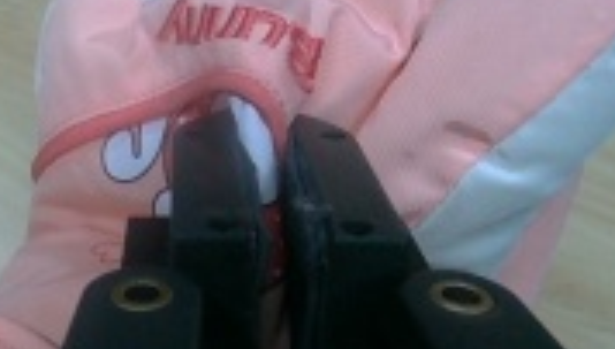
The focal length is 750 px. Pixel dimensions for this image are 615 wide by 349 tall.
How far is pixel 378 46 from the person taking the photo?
0.130 m

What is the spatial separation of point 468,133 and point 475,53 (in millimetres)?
13

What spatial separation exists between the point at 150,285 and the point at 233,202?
0.053 ft

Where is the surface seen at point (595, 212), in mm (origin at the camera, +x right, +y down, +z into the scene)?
(138, 18, 394)

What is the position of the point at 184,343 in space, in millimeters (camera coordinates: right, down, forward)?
(-11, 15, 64)

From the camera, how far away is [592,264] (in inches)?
14.75

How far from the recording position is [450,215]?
11.5cm

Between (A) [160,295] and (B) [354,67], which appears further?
(B) [354,67]

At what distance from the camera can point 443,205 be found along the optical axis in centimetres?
11.4

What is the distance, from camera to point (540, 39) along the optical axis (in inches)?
4.42

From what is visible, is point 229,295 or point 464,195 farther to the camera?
point 464,195

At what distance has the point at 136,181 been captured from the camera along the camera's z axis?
0.130m

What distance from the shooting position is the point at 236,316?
3.12 inches

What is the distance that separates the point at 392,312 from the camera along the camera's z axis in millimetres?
76

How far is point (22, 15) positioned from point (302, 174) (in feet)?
1.107

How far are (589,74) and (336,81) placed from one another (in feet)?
0.127

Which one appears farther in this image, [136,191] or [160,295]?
[136,191]
